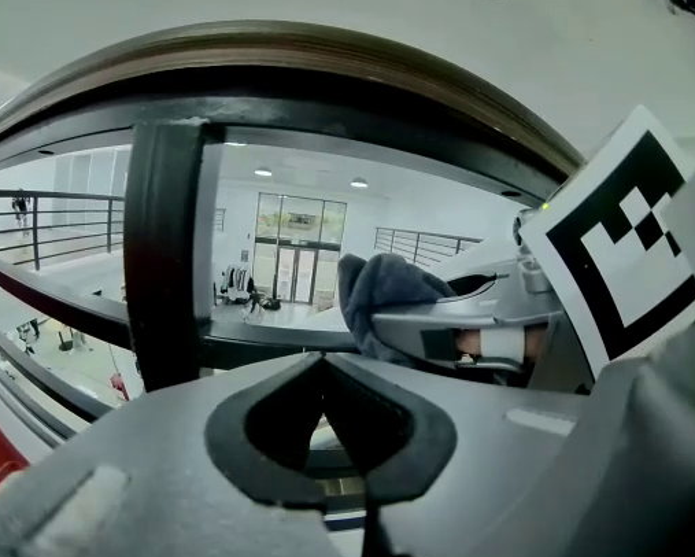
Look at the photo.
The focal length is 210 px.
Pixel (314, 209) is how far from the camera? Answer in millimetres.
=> 7485
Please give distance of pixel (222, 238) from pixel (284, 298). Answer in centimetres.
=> 340.1
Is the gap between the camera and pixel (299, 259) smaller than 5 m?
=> No.
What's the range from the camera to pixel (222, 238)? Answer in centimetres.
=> 674.9
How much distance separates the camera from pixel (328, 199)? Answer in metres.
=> 7.478
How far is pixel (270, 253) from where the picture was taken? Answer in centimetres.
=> 757.4
